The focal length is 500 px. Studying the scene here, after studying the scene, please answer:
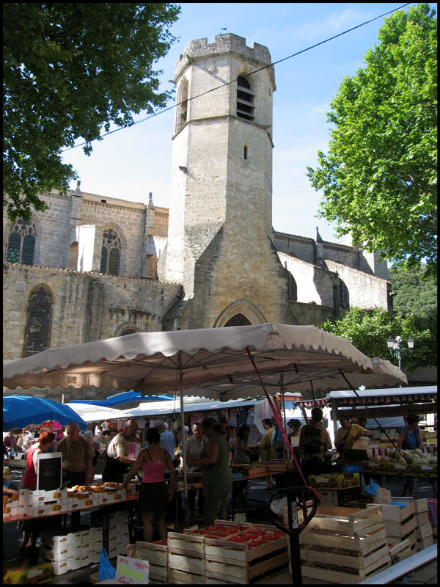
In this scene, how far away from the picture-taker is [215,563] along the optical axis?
4.20m

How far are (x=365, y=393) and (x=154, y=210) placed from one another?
60.3 ft

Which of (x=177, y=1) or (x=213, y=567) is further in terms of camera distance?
(x=213, y=567)

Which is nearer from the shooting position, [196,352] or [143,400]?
[196,352]

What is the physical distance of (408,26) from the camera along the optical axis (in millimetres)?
14805

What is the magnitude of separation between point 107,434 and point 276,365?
1033 centimetres

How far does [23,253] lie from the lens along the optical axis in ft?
82.6

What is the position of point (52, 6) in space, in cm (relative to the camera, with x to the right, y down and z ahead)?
(-225, -385, 676)

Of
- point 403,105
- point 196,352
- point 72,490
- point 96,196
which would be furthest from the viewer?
point 96,196

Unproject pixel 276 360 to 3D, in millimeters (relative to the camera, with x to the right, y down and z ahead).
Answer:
(717, 847, 6344)

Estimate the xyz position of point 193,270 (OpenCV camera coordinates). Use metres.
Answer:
(-1.00, -0.86, 18.75)

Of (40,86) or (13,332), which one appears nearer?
(40,86)

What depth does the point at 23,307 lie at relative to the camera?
56.7 feet

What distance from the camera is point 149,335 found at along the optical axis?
5.01 metres

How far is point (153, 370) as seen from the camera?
23.8 feet

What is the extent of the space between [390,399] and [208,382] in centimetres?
564

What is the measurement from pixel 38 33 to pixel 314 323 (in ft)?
55.9

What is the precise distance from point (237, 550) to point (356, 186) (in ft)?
40.7

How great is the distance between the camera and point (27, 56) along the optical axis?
683 centimetres

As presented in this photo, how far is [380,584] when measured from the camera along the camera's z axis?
12.1ft

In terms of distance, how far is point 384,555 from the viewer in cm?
429

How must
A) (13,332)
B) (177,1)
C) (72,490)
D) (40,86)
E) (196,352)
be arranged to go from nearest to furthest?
(177,1)
(196,352)
(72,490)
(40,86)
(13,332)

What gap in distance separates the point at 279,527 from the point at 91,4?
6.48 metres
